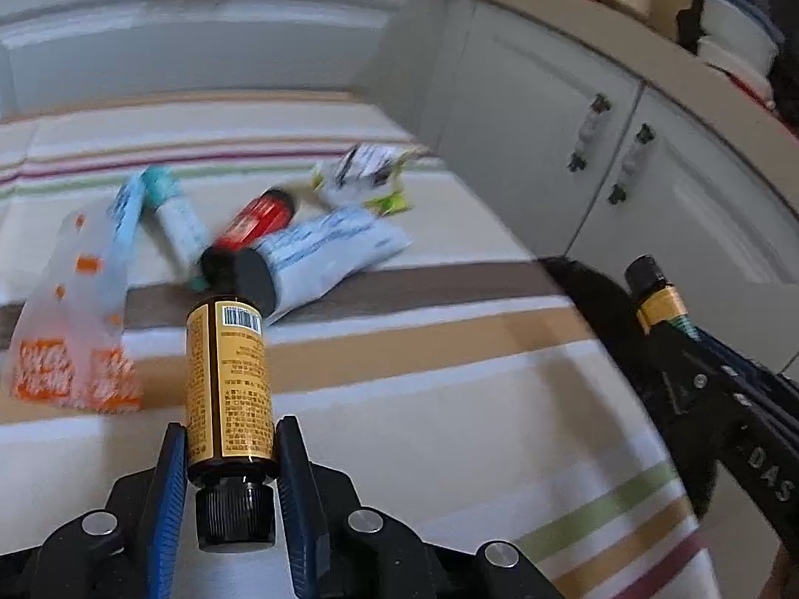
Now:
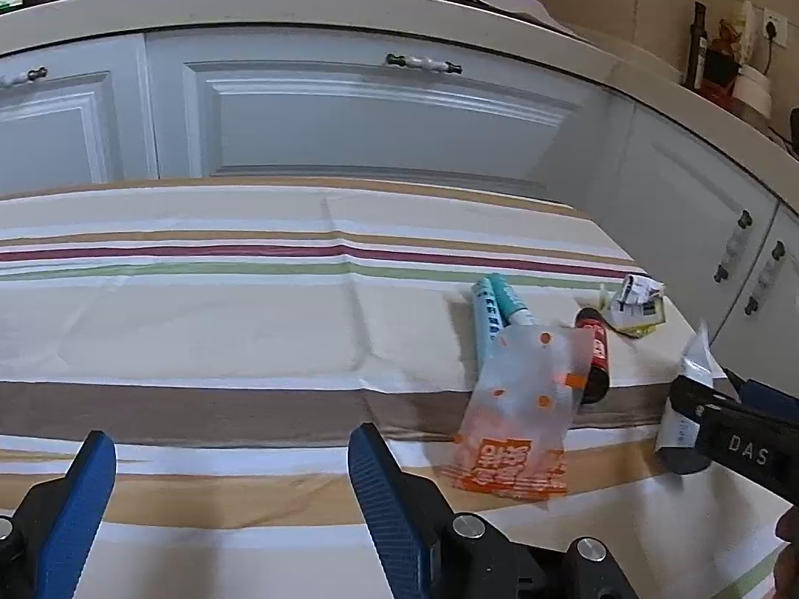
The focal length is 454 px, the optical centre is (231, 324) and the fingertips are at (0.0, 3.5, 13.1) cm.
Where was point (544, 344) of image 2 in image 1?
[78, 229]
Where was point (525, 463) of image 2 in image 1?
[72, 366]
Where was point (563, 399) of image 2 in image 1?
[84, 287]
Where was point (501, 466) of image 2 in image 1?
[45, 371]
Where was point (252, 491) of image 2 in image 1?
out of view
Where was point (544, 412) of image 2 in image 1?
[65, 304]
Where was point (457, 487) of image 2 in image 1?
[14, 396]
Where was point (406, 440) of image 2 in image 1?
out of view
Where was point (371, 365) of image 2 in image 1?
out of view
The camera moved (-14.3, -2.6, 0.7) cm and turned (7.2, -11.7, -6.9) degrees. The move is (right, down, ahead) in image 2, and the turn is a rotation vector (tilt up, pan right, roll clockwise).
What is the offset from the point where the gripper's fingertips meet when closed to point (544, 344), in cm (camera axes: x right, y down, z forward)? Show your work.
Match in image 1: (78, 229)
Lens distortion: too large to triangulate
Estimated depth ≈ 15.0 cm
Right of the camera ≈ 12.6 cm
Down from the camera ≈ 0.8 cm
Offset = (right, down, depth) - fingertips = (12.6, 0.8, 15.0) - (0.0, 3.5, 13.1) = (12.6, -2.7, 1.9) cm
Between the fingers? no
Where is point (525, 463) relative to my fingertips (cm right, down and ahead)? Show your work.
Match in image 1: (72, 366)
Lens distortion: too large to triangulate
Estimated depth ≈ 14.5 cm
Right of the camera ≈ 11.6 cm
Down from the camera ≈ 5.5 cm
Offset = (right, down, depth) - fingertips = (11.6, 5.5, 14.5) - (0.0, 3.5, 13.1) = (11.6, 2.0, 1.4) cm
Between the fingers? no
